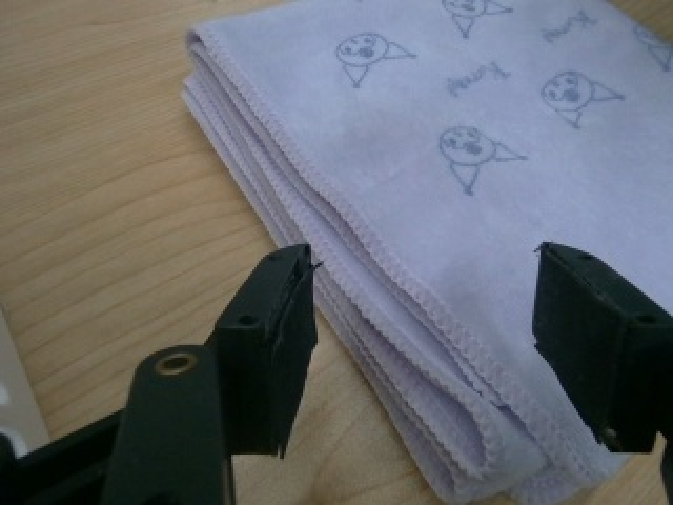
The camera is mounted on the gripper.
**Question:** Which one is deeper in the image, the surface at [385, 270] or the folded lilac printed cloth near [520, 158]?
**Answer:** Looks like the folded lilac printed cloth near [520, 158].

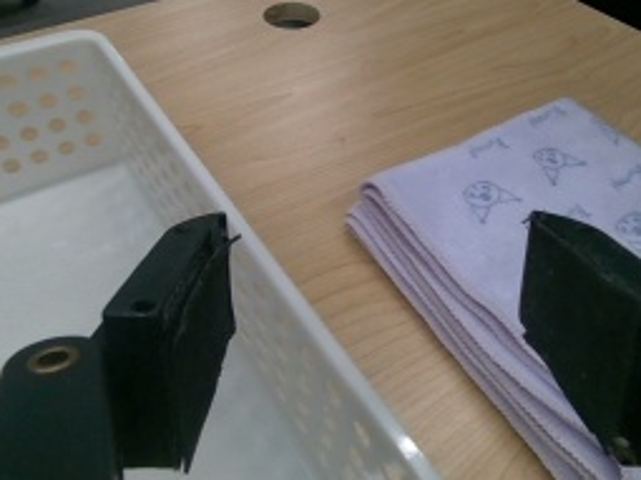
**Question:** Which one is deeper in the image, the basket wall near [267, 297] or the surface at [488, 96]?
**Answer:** Looks like the surface at [488, 96].

